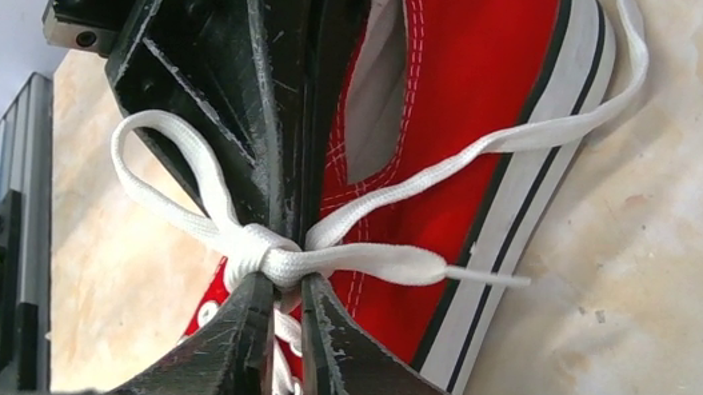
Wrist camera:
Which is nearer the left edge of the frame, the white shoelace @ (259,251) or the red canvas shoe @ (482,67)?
The white shoelace
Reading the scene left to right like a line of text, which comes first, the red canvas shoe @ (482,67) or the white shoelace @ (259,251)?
The white shoelace
